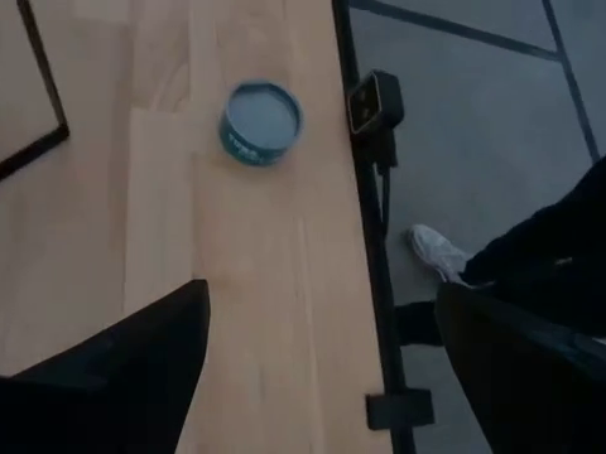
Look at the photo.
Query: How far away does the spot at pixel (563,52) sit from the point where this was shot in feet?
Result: 7.3 feet
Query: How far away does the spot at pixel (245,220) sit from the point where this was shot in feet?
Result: 1.1 feet
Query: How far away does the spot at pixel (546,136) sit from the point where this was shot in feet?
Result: 6.4 feet
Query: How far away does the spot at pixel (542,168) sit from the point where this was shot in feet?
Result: 6.1 feet
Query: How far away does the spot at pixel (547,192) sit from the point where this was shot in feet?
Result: 6.0 feet
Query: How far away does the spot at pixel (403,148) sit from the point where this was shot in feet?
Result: 5.2 feet
